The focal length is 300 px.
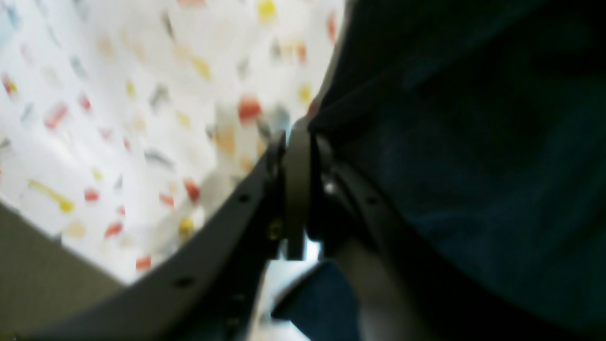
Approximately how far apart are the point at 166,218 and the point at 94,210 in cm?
4.7

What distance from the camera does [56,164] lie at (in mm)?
172

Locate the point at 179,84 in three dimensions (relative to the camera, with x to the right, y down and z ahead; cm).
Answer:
(-6.4, -4.5, 15.5)

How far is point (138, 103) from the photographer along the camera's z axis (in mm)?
160

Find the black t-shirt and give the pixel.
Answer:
(499, 173)

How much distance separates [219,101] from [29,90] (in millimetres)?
110

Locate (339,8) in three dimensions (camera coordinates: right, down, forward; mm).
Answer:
(17, -74, 137)

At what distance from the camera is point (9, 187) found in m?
0.18

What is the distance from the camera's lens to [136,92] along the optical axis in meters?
0.16

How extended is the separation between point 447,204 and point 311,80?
0.299 ft

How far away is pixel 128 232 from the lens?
180mm

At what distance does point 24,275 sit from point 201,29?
0.675 ft

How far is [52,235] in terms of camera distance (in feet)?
0.61

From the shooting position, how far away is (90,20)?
0.505 feet

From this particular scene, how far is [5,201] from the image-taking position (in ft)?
0.60
